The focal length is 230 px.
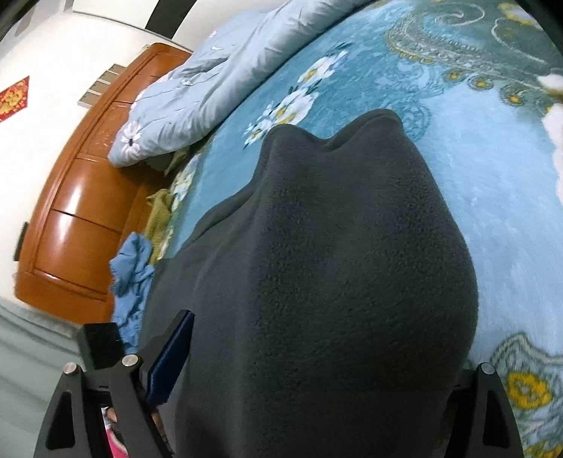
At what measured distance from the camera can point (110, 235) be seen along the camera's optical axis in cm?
77.7

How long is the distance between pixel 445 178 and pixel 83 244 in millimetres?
1077

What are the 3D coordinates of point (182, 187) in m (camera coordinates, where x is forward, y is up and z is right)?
(0.681, 0.137, -0.313)

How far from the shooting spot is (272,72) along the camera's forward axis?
0.43 m

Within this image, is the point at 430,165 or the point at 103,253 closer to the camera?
the point at 430,165

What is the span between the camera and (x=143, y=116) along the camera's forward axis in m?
0.70

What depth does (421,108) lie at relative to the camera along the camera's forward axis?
0.13m

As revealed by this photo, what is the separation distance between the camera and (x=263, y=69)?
1.385ft

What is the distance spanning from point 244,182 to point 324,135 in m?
0.14

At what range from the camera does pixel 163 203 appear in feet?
2.22

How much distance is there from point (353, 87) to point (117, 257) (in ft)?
2.25

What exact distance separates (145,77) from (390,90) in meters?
1.45

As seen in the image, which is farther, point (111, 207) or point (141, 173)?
point (141, 173)

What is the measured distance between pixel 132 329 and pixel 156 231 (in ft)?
1.03

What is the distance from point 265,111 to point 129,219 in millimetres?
802

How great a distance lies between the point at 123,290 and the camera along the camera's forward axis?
51.1cm

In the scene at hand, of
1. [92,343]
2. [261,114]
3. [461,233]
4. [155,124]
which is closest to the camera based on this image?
[461,233]

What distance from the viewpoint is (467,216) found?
86 mm

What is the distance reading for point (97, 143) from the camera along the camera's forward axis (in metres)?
0.78

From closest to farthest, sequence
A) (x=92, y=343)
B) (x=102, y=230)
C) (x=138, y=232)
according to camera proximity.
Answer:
(x=92, y=343)
(x=102, y=230)
(x=138, y=232)

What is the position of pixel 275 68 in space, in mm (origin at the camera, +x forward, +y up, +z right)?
(422, 354, -10)

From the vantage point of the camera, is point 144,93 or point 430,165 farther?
point 144,93

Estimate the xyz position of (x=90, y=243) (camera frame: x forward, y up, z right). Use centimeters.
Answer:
(71.3, -3.8, -78.4)
